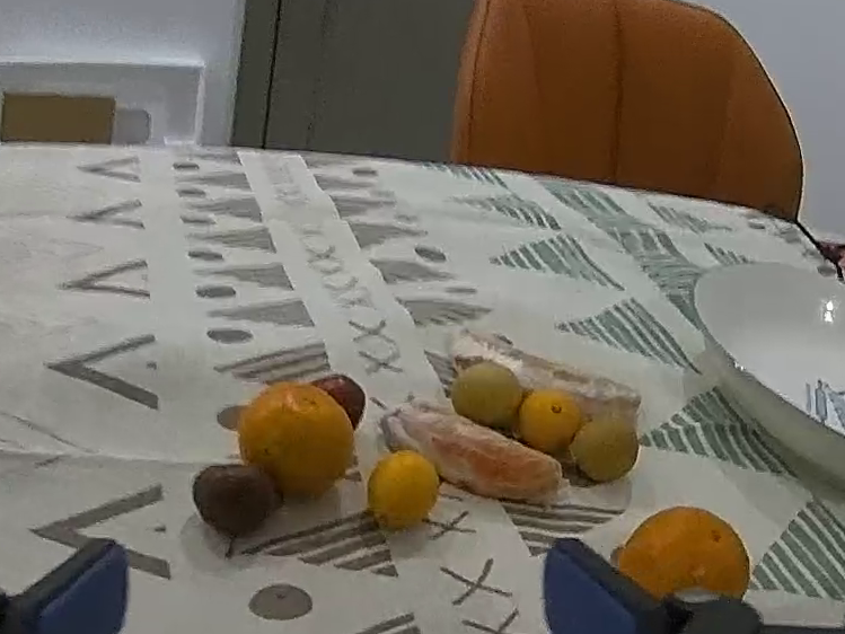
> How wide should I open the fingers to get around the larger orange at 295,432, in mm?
Probably around 39 mm.
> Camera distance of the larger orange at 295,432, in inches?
It's 10.8 in away.
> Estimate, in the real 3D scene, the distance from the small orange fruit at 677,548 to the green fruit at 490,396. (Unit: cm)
Best guess: 11.0 cm.
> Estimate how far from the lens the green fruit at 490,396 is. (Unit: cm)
It's about 33.0 cm away.
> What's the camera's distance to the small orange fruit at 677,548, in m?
Around 0.239 m.
